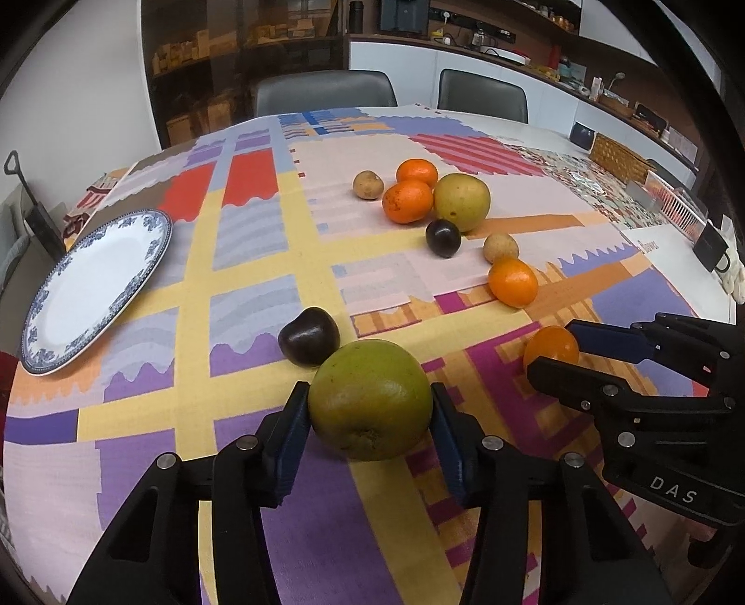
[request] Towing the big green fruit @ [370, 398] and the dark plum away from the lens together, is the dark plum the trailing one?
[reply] no
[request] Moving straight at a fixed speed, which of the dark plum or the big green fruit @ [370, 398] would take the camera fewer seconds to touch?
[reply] the big green fruit
